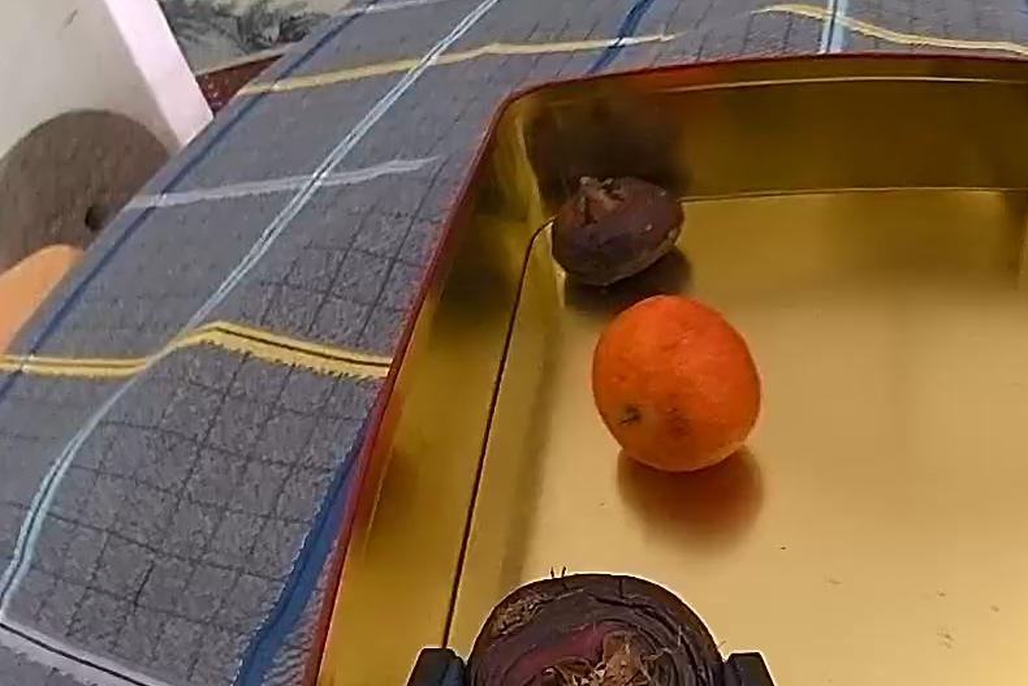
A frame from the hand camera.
**If I'm looking through this camera, how far away is the dark brown fruit @ (594, 677)? Tell me briefly.**
10.5 cm.

**Planning a pinch grasp on the orange fruit @ (673, 372): how wide is it? Tell me briefly.**
It's about 3.3 cm across.

**What's the z-distance of the orange fruit @ (673, 372) from the camera? Tell me briefly.**
15.5 cm.

**I want to know how far the dark brown fruit @ (594, 677) is from the orange fruit @ (673, 372). Tell me briefly.**
The distance is about 7.0 cm.

